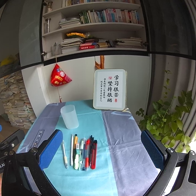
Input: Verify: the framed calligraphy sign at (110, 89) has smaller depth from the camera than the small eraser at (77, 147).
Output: No
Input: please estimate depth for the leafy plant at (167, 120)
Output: 19 inches
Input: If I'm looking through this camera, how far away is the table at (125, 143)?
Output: 12 inches
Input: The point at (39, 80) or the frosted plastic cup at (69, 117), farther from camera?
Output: The point at (39, 80)
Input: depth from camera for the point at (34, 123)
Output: 18 inches
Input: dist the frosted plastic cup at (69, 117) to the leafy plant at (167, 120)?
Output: 24 inches
